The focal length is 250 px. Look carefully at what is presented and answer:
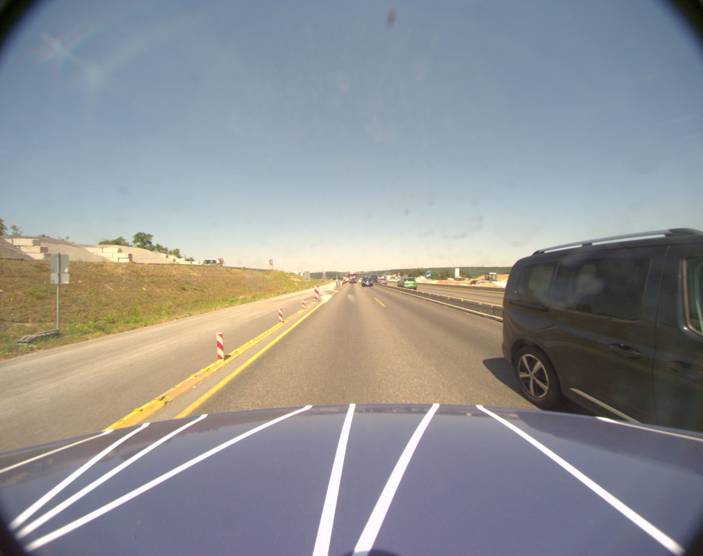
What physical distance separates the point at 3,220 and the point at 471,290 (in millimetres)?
113439

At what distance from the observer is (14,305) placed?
30.2 feet

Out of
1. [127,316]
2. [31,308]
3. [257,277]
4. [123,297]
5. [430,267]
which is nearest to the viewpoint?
[31,308]

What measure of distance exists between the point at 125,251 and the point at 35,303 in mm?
29537

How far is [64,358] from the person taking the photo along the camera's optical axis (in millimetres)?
5984

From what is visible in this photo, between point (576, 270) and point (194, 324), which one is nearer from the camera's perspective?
point (576, 270)

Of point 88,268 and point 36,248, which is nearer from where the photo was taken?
point 88,268

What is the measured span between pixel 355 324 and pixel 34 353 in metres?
9.00

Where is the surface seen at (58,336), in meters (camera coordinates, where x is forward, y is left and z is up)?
(8.62, 10.29, -1.94)

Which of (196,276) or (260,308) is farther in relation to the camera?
(196,276)

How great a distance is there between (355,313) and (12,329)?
12.0 metres

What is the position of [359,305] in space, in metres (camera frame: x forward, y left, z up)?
(14.96, -0.39, -1.48)

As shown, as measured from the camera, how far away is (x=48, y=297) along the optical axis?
10.4m

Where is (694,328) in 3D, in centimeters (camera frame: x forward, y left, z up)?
(237, -329, -46)

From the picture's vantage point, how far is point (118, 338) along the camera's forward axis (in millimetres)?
8261

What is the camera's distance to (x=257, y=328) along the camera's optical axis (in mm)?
8716

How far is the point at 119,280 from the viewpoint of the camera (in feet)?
48.9

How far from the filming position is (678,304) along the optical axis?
7.78ft

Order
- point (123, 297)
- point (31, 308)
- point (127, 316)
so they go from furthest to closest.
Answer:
point (123, 297), point (127, 316), point (31, 308)

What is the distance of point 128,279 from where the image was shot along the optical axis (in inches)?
620

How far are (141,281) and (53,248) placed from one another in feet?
63.3

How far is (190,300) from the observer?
1759 cm

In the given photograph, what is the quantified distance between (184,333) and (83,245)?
124ft
